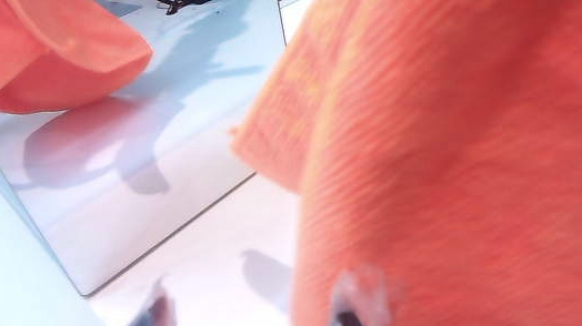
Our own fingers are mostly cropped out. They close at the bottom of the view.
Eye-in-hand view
Measure how far the cloth at 30,43 is from the gripper's fingertips. [centimeters] Format: JSON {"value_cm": 19.1}
